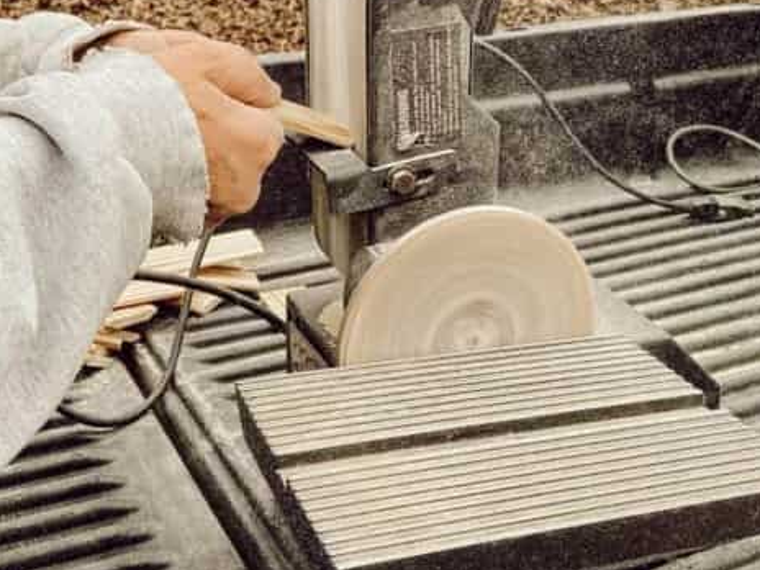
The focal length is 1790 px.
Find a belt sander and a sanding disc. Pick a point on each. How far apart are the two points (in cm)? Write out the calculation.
Belt sander: pixel (451, 280), depth ≈ 99.1 cm
Sanding disc: pixel (469, 290), depth ≈ 99.8 cm
Gap in the image plane ≈ 1.2 cm
Depth gap = 99.8 − 99.1 = 0.7 cm
Straight-line distance = √(gap in the image plane² + depth gap²) = √(1.2² + 0.7²) = 1.4 cm
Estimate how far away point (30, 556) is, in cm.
100.9
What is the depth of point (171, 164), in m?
0.789
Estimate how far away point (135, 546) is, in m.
1.021
